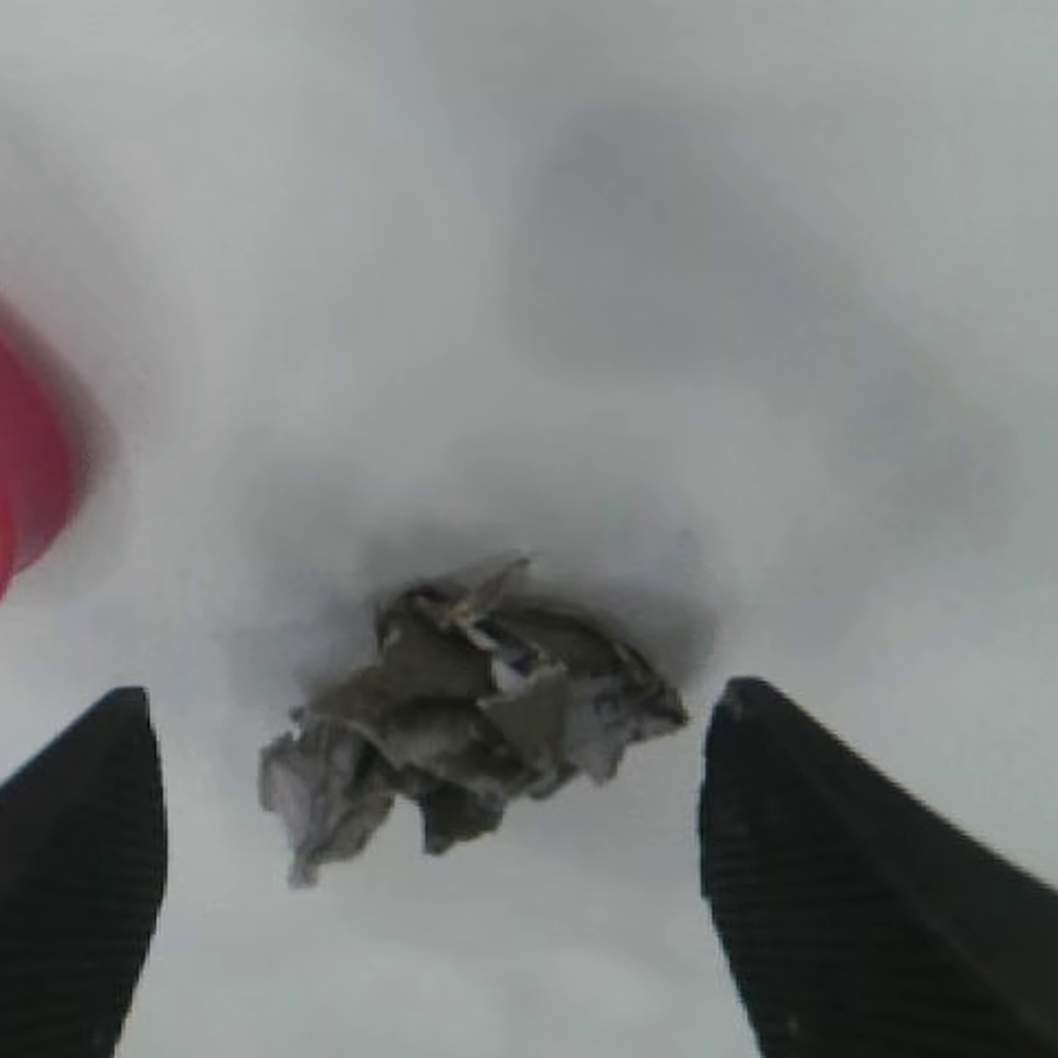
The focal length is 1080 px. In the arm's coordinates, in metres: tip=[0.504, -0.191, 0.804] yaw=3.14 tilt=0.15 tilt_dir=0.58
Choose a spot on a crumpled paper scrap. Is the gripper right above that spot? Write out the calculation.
Crumpled paper scrap: pixel (470, 697)
Spot straight below the gripper: (426, 715)
Offset right in the image ~ 0.005 m
Offset up in the image ~ 0.001 m
Image right, in the arm's axes = (cos(yaw), sin(yaw)) = (cos(3.14), sin(3.14)) = (-1.000, 0.002)
Image up, in the arm's axes = (-sin(yaw), cos(yaw)) = (-0.002, -1.000)
Move = offset right * image right + offset up * image up = 0.005 * (-1.000, 0.002) + 0.001 * (-0.002, -1.000) = (-0.005, -0.001) m
Goal = tip + move = (0.504, -0.191) + (-0.005, -0.001) = (0.499, -0.192) m
Distance to move = sqrt((-0.005)**2 + (-0.001)**2) = 0.005 m
Lined up (within 0.02 m)? 0.005 < 0.02, so yes
